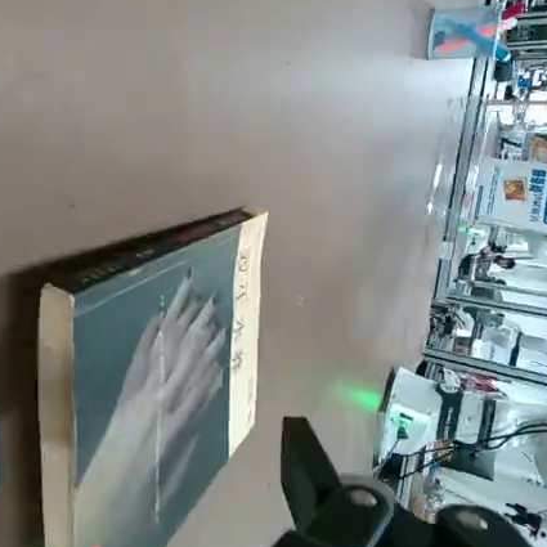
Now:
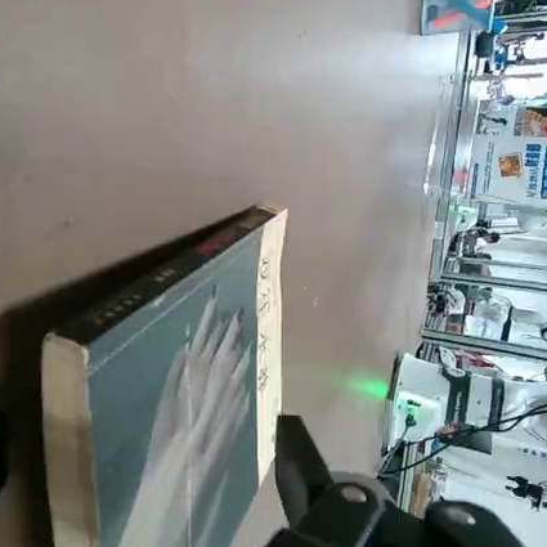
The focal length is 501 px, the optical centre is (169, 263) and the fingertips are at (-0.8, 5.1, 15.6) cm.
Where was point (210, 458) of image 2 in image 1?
[180, 417]
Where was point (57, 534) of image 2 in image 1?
[43, 444]
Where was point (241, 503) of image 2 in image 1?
[209, 468]
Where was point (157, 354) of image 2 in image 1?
[133, 314]
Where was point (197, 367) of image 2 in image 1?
[170, 334]
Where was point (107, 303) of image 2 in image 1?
[93, 268]
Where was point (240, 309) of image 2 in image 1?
[215, 293]
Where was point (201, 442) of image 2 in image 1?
[171, 400]
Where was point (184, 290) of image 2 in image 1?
[161, 266]
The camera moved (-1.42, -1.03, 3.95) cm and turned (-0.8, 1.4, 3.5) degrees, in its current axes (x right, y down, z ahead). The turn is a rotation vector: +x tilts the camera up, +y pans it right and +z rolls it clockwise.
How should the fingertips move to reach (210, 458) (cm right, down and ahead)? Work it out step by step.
In image 1: (180, 417)
Lens distortion: small
Corrected for the turn = (180, 417) rotated by (0.8, -1.4, -3.5) degrees = (177, 409)
Parallax in y = 409 - 458 = -49 px
Pixels from centre = 409 - 263 = 146 px
Depth = (focal length × move down - pixels from centre × move ahead) / parallax = (501 × (-1.03) - 146 × 3.95) / (-49) = (-516.03 - 576.7) / (-49) = -1092.73 / (-49) = 22.3 cm
Right of the camera = (x - centre x) × depth / focal length = (210 - 169) × 22.3 / 501 = 1.8 cm
Down from the camera = (y - centre y) × depth / focal length = (458 - 263) × 22.3 / 501 = 8.7 cm
From the fingertips = (right, down, depth) - fingertips = (1.8, 8.7, 22.3) - (-0.8, 5.1, 15.6) = (2.6, 3.6, 6.7) cm
Between the fingers? no
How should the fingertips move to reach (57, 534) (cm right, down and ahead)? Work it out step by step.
In image 1: (43, 444)
Lens distortion: small
Corrected for the turn = (43, 444) rotated by (0.8, -1.4, -3.5) degrees = (42, 445)
Parallax in y = 445 - 534 = -89 px
Pixels from centre = 445 - 263 = 182 px
Depth = (focal length × move down - pixels from centre × move ahead) / parallax = (501 × (-1.03) - 182 × 3.95) / (-89) = (-516.03 - 718.9) / (-89) = -1234.93 / (-89) = 13.9 cm
Right of the camera = (x - centre x) × depth / focal length = (57 - 169) × 13.9 / 501 = -3.1 cm
Down from the camera = (y - centre y) × depth / focal length = (534 - 263) × 13.9 / 501 = 7.5 cm
From the fingertips = (right, down, depth) - fingertips = (-3.1, 7.5, 13.9) - (-0.8, 5.1, 15.6) = (-2.3, 2.4, -1.7) cm
Between the fingers? no
